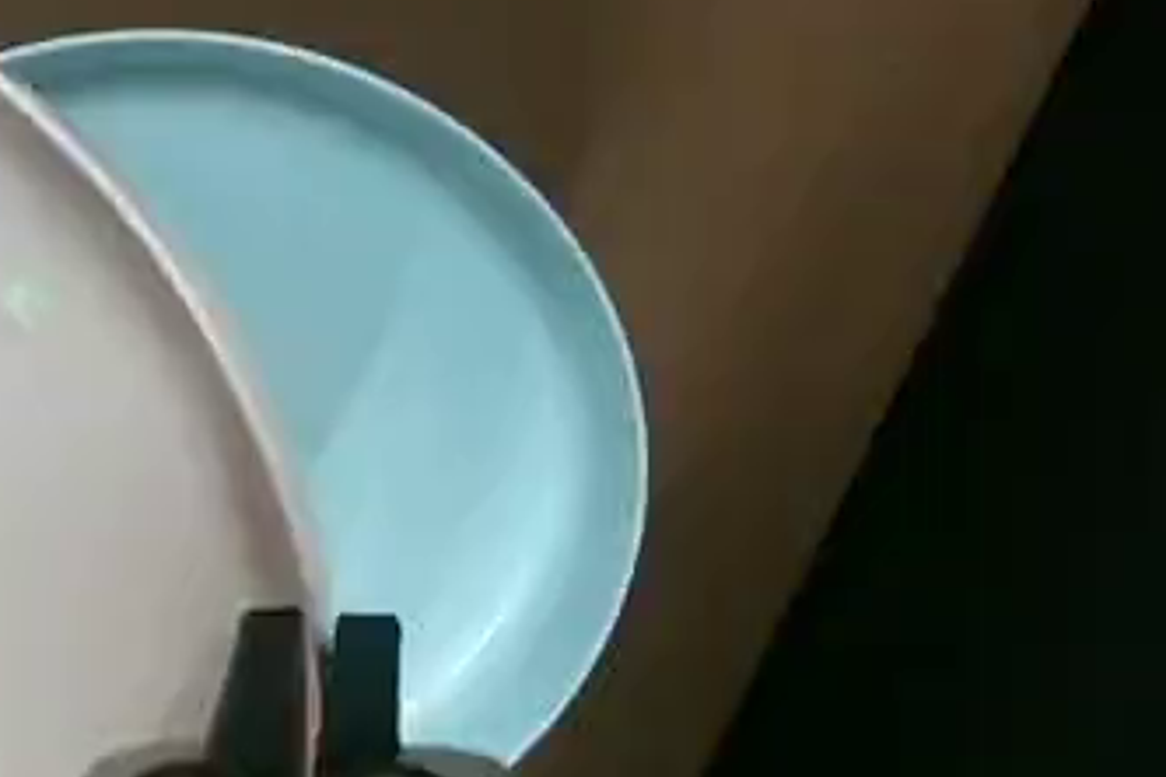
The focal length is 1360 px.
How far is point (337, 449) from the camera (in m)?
0.285
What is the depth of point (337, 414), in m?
0.283
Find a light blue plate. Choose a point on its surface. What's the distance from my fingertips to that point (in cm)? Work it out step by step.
Where the fingertips would meet: at (326, 676), depth ≈ 15.6 cm
Light blue plate: at (414, 302), depth ≈ 27.5 cm
Forward = object depth − fingertip depth = 27.5 − 15.6 = 11.9 cm
Right of the fingertips ≈ 1.1 cm
Down from the fingertips ≈ -3.4 cm
Total distance = √(forward² + right² + down²) = √(11.9² + 1.1² + (-3.4)²) = 12.4 cm
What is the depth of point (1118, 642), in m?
0.586
